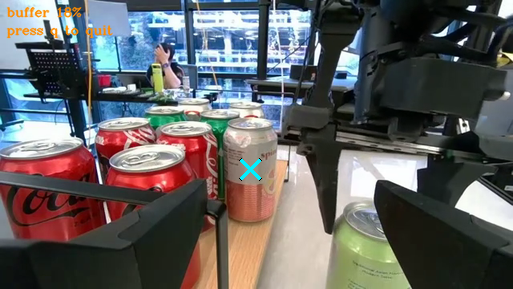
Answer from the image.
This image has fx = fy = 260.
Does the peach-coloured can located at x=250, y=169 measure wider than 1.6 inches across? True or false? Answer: true
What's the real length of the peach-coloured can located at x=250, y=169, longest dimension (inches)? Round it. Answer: approx. 5 inches
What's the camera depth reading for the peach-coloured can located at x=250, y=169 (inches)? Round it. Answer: approx. 12 inches
